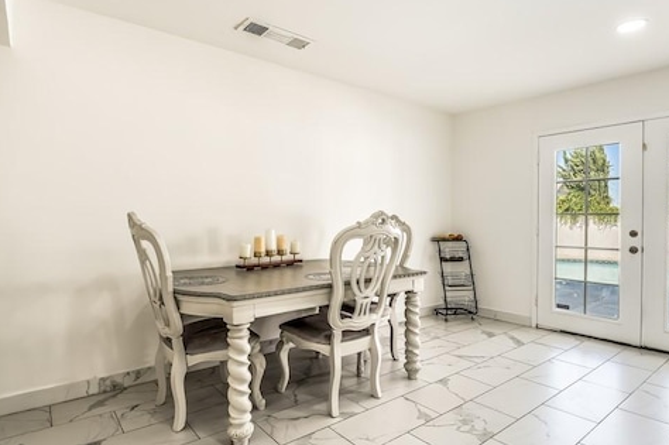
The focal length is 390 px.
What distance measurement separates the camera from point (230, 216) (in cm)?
307

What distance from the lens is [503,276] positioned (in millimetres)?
4485

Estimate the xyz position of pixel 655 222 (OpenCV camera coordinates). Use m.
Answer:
(2.79, 0.01, 3.46)

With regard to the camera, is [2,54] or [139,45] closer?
[2,54]

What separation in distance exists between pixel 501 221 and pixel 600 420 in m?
2.56

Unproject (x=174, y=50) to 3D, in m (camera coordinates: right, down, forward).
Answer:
(-1.17, -1.24, 2.84)

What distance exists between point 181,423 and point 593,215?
3.97m

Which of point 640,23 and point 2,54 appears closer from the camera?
point 2,54

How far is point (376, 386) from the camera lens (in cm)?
247

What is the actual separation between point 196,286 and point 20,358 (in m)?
1.20

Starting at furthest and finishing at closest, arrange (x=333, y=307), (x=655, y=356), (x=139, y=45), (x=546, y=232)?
(x=546, y=232) > (x=655, y=356) > (x=139, y=45) > (x=333, y=307)

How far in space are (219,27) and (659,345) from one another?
443 cm

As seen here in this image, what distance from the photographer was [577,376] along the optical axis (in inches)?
113

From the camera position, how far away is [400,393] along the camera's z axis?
101 inches

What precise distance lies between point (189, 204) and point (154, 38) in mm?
1179

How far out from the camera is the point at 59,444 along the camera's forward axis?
1911 millimetres

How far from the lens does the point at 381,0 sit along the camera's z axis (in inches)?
95.1

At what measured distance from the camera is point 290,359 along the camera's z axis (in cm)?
324

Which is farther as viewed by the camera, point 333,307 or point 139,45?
point 139,45

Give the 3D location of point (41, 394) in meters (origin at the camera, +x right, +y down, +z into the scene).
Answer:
(-1.81, 1.07, 2.31)

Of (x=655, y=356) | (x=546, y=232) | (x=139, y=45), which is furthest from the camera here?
(x=546, y=232)

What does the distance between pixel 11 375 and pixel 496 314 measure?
175 inches

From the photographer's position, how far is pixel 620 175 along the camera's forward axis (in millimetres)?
3674
